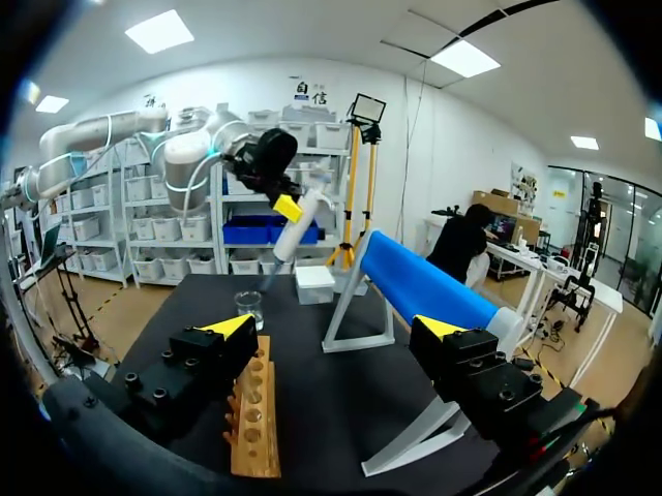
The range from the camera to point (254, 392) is 0.23 metres.
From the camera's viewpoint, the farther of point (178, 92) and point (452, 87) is point (452, 87).
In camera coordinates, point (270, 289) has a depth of 0.67 metres.
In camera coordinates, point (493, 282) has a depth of 2.39 metres.
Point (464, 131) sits 2.53 metres from the camera.
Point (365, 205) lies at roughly 2.47 metres from the camera.
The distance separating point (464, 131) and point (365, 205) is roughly 1.99 metres.
